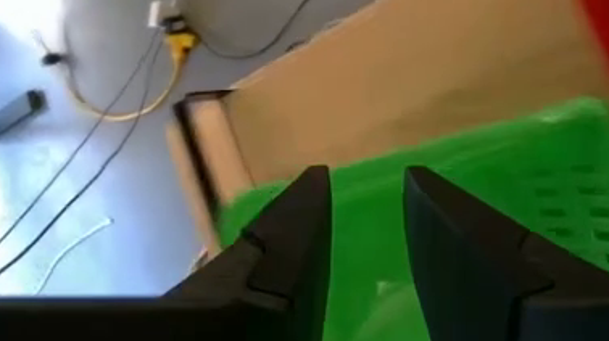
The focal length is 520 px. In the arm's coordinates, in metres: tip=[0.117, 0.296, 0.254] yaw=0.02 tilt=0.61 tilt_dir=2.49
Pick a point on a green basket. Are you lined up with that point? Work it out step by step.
Green basket: pixel (546, 166)
Going straight down, the gripper lands at: (498, 149)
Gap right in the picture ≈ 0.025 m
Gap up in the picture ≈ -0.001 m
Picture right, in the arm's axes = (cos(yaw), sin(yaw)) = (cos(0.02), sin(0.02)) = (1.000, 0.020)
Picture up, in the arm's axes = (-sin(yaw), cos(yaw)) = (-0.020, 1.000)
Move = gap right · picture right + gap up · picture up = 0.025 · (1.000, 0.020) + (-0.001) · (-0.020, 1.000) = (0.025, -0.001) m
New position = tip + move = (0.117, 0.296) + (0.025, -0.001) = (0.142, 0.295) m
Distance to move = √(0.025² + (-0.001)²) = 0.025 m
Lined up (within 0.02 m)? 0.025 ≥ 0.02, so no
